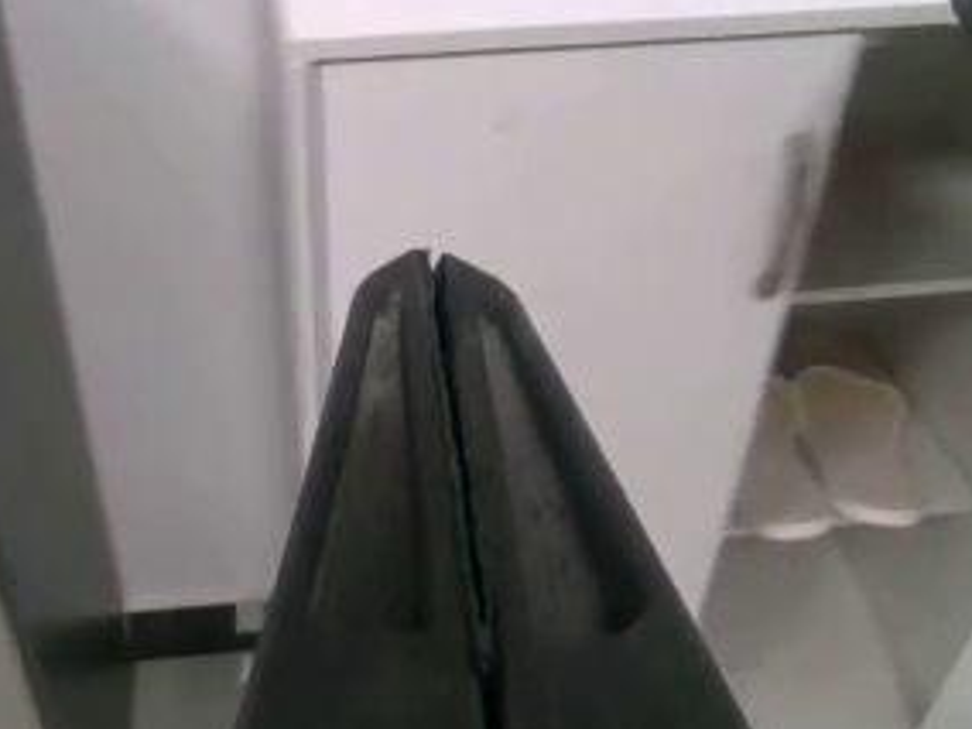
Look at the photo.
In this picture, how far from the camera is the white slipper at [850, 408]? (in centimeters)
75.0
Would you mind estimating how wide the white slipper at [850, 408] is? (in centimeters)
6.6
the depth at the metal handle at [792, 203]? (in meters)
0.468
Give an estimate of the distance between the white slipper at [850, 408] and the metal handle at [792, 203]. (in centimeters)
33.7
